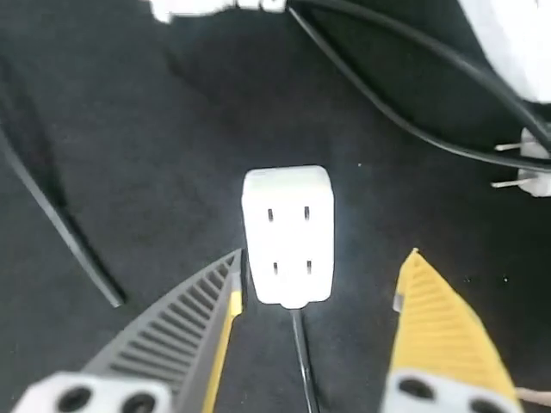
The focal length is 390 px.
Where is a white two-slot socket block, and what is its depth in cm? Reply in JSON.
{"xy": [287, 202], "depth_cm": 12.6}
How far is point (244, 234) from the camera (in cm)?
15.5
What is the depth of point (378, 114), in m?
0.134
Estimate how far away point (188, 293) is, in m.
0.105
